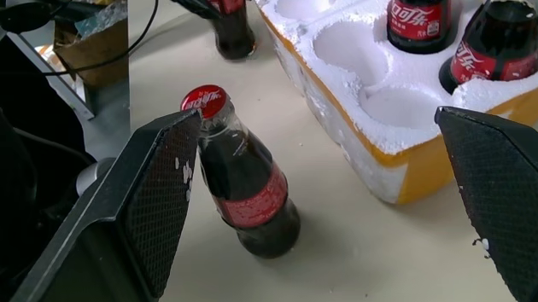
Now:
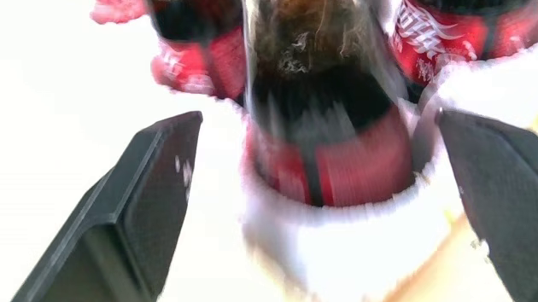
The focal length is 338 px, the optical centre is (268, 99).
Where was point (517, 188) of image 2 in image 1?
on the gripper
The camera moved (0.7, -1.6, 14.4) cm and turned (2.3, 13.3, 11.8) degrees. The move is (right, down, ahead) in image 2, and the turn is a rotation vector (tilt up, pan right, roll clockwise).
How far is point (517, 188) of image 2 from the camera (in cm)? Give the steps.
In image 1: it moves with the camera, so can't triangulate
Estimated depth ≈ 6.6 cm
